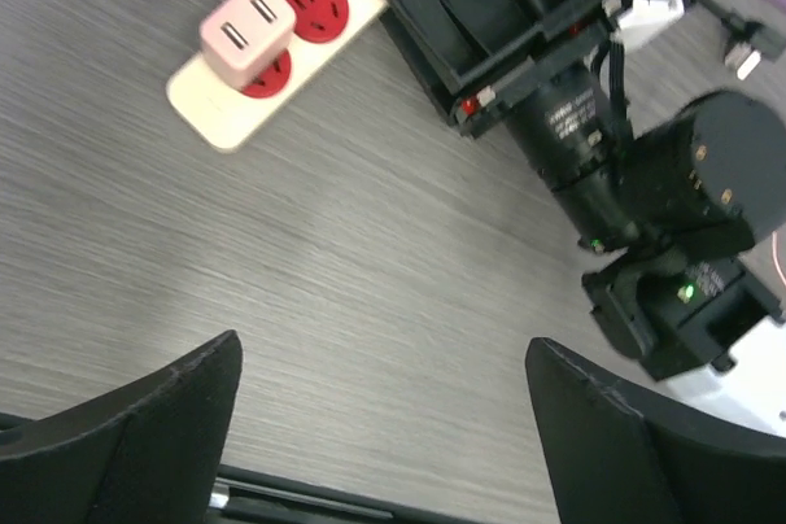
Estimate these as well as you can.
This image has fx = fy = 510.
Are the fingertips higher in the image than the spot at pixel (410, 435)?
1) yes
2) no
1
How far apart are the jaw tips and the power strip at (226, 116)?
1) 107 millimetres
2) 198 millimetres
2
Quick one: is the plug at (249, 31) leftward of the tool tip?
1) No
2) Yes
2
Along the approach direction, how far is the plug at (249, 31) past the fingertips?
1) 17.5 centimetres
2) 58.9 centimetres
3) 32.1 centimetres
1
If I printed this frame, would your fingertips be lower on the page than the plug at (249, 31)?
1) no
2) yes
2
